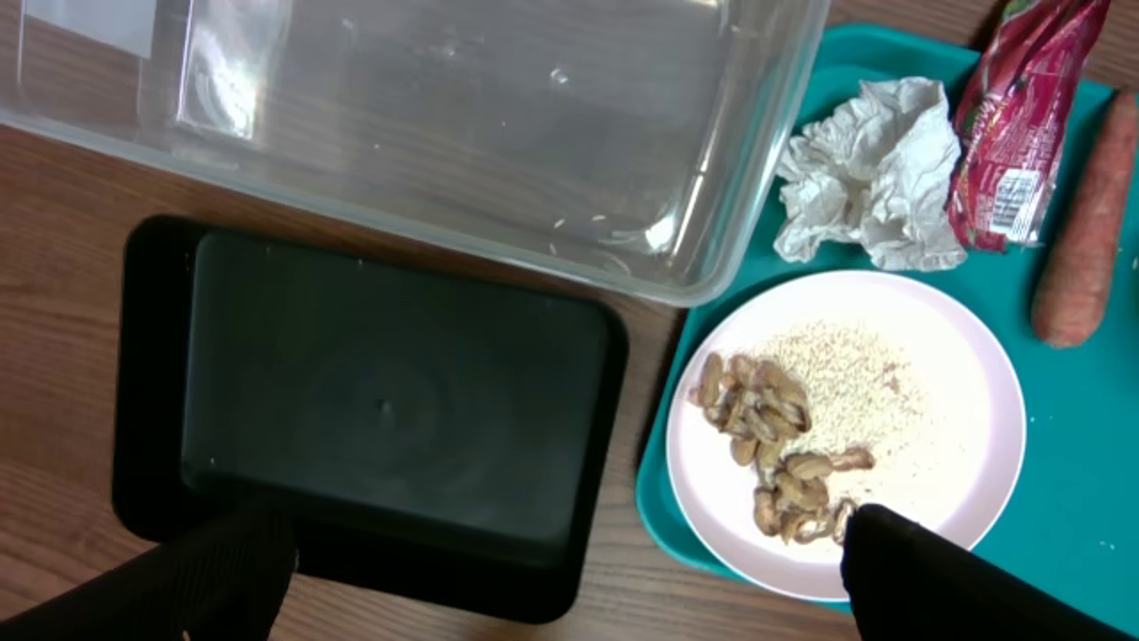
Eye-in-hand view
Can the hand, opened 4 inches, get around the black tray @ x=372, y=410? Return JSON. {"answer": false}
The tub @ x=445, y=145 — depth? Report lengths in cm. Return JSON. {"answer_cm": 31.8}
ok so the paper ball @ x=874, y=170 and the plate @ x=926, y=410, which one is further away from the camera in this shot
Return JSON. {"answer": "plate"}
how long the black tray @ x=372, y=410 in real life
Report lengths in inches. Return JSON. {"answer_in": 10.8}
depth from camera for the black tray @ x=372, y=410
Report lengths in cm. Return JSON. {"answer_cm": 34.7}
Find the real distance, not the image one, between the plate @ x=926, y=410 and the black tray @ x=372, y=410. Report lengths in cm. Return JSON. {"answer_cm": 31.6}
